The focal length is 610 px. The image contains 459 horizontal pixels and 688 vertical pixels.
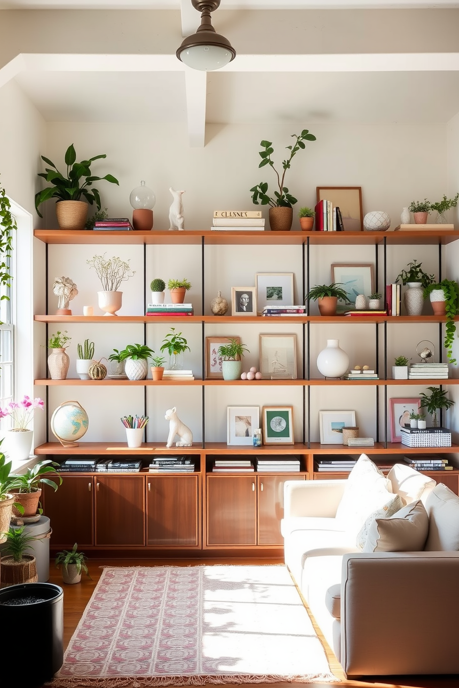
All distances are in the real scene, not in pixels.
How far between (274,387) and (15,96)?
2.82m

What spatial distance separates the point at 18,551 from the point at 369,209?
359cm

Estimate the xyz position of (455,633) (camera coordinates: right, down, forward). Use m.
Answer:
(1.03, 1.32, 2.77)

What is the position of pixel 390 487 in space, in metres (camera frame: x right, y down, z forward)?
(0.94, 0.84, 3.57)

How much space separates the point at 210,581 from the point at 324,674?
1328 mm

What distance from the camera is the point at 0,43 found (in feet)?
10.7

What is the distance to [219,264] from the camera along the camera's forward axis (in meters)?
4.93

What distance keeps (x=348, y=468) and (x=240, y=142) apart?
271cm

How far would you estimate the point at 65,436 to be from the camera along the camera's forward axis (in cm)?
456

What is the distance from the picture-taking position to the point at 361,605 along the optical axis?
2.74m

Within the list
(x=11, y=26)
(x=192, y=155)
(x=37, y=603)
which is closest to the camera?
(x=37, y=603)

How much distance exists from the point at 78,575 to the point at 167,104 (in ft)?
11.1

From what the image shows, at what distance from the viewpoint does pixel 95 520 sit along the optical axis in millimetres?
4454

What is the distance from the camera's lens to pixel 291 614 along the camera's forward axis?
140 inches

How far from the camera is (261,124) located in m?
4.93

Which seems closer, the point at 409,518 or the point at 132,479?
the point at 409,518

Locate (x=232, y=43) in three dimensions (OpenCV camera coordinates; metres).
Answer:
(0.02, -1.61, 3.29)

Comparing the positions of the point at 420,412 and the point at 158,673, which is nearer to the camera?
the point at 158,673

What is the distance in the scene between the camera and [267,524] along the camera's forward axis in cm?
450

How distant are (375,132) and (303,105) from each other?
74 centimetres

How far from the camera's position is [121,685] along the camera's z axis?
109 inches

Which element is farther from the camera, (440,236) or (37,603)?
(440,236)

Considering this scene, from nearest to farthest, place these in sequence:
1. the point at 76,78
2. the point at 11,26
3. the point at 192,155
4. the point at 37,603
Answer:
the point at 37,603 → the point at 11,26 → the point at 76,78 → the point at 192,155
